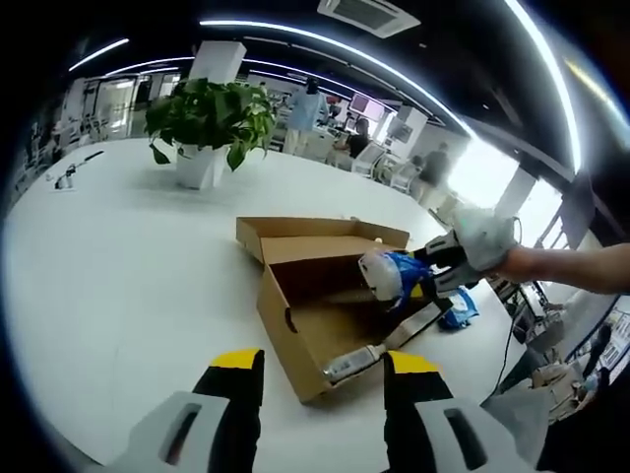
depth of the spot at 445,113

It's roughly 334.3 centimeters from the lens.

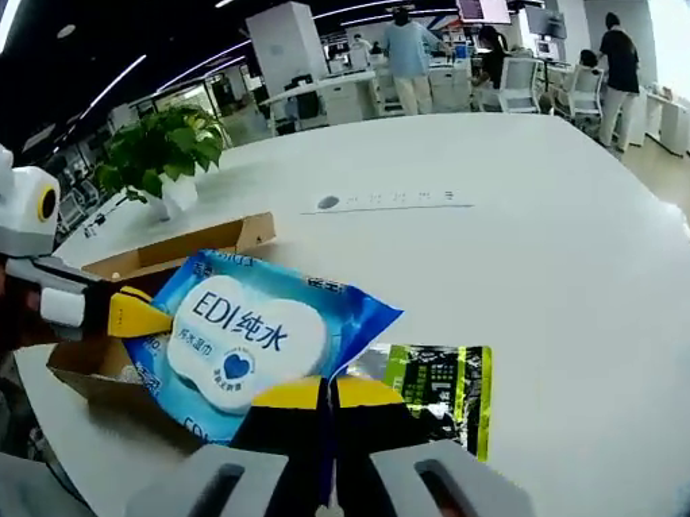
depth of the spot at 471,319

It's roughly 26.1 centimeters from the lens.

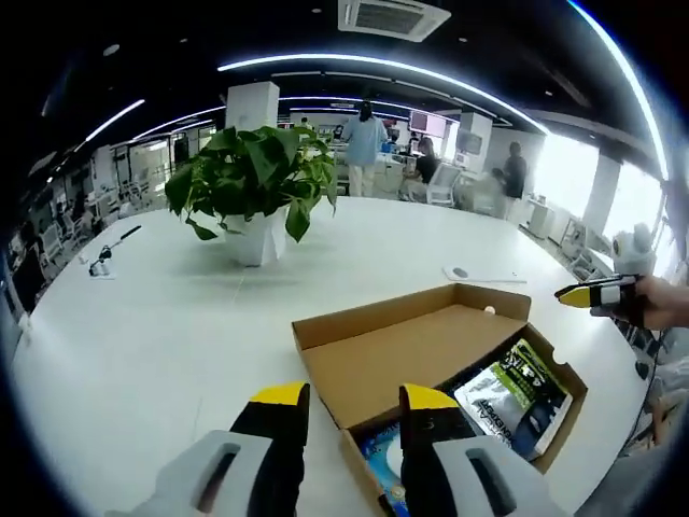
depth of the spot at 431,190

It's roughly 238.4 centimeters from the lens.

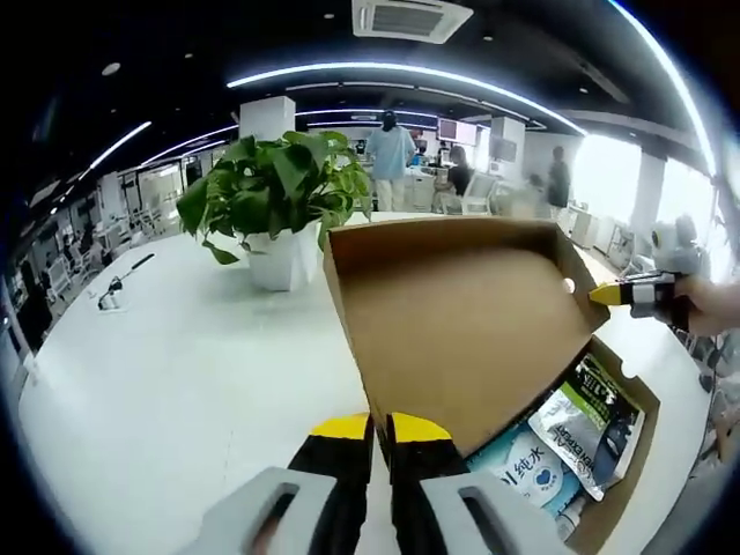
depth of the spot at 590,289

It's roughly 21.6 centimeters from the lens.

